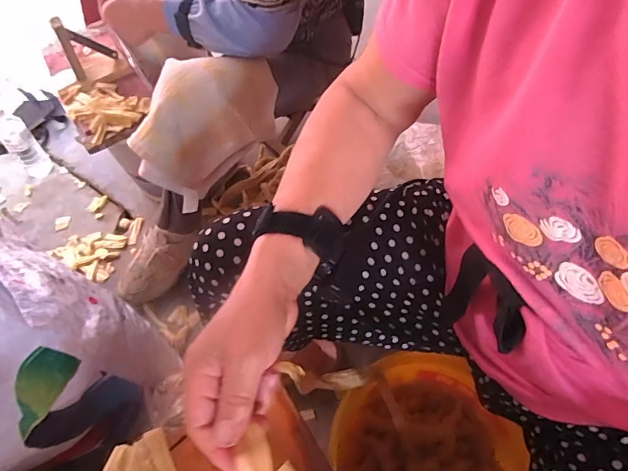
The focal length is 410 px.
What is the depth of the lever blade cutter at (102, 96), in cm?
78.4
